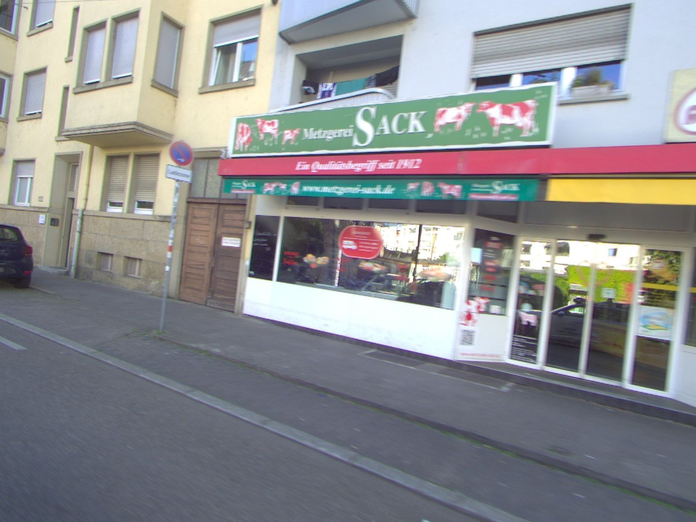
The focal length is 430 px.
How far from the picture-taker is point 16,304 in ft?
29.1

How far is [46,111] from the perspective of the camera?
15.9 metres

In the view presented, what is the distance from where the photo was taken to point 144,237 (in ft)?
39.3

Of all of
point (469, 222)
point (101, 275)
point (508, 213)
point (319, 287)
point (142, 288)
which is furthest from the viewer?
point (101, 275)

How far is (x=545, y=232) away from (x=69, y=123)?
1298 centimetres

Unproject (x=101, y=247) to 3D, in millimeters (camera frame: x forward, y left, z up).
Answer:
(13117, 7295, 380)

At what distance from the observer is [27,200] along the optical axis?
1666cm

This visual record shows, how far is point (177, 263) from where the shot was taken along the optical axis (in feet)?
37.2

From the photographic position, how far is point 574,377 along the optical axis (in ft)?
22.2

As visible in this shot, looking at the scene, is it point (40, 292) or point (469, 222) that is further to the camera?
point (40, 292)

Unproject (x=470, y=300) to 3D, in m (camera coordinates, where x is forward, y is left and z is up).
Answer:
(7.07, -2.06, -0.64)

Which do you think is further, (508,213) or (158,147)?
(158,147)

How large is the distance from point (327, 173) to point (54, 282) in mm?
9518

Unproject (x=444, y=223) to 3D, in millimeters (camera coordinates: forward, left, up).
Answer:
(7308, -1666, 615)

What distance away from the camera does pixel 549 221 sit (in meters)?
7.13

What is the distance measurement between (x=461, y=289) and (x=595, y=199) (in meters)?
2.54

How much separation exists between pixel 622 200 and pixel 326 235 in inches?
271

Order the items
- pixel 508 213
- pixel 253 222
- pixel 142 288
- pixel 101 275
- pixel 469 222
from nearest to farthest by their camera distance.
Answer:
pixel 469 222 → pixel 508 213 → pixel 253 222 → pixel 142 288 → pixel 101 275

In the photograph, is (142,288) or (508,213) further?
(142,288)

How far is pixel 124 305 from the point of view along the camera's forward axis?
9.74m

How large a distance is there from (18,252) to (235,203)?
16.7 feet

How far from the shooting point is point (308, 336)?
333 inches

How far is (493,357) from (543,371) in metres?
0.82
